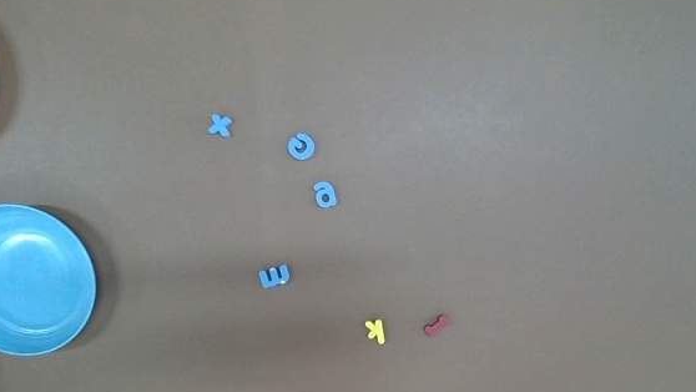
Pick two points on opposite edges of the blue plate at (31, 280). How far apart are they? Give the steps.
Actual size ≈ 19.3 cm
Opposite edges: (31, 207), (31, 355)
Size in pixels = 355 − 207 = 148 px
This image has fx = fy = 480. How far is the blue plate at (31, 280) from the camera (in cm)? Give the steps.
Depth = focal length × actual size / size in pixels = 480 × 19.3 / 148 = 62.6 cm
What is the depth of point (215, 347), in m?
0.653
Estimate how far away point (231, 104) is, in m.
0.600
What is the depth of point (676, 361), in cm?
65.4
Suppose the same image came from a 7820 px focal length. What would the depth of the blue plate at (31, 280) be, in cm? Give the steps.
Depth = focal length × actual size / size in pixels = 7820 × 19.3 / 148 = 1019.8 cm
